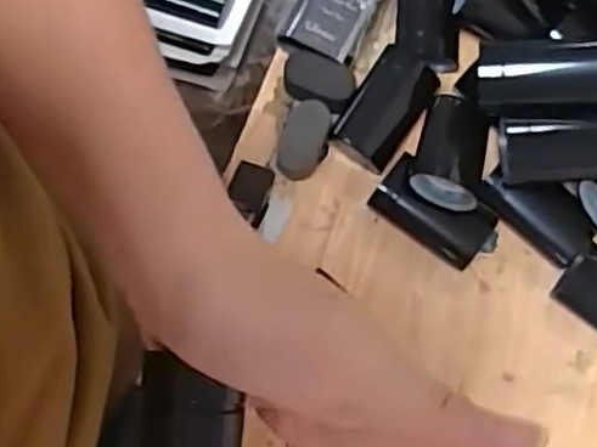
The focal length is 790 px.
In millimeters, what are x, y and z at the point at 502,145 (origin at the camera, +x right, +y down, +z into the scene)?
(97, -37, 379)

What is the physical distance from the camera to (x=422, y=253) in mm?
397

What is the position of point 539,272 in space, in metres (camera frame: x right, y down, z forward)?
(0.120, 0.024, 0.395)

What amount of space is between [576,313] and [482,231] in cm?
6.1

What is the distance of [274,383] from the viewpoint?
8.58 inches

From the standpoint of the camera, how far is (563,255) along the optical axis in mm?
393

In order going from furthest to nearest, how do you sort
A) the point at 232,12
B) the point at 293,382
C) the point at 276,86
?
the point at 232,12 > the point at 276,86 > the point at 293,382

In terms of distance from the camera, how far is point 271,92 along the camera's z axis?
0.412 metres

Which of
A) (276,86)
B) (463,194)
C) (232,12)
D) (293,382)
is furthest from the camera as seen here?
(232,12)

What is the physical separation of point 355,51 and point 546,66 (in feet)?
0.306

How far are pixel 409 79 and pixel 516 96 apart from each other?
5.3 cm

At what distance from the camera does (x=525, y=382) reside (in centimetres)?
38.5

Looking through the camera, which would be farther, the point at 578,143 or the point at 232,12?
the point at 232,12

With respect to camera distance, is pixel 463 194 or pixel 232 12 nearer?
pixel 463 194

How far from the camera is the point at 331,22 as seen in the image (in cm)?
39.9

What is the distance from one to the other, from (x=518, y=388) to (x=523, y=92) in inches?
5.61

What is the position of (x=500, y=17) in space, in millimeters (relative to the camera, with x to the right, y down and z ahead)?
(105, -107, 413)

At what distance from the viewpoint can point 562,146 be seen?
37.9cm

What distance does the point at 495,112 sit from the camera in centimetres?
38.5

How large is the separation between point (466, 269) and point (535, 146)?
68 mm

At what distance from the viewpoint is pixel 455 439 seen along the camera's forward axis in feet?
0.695

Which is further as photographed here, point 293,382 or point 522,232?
point 522,232

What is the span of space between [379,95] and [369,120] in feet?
0.045
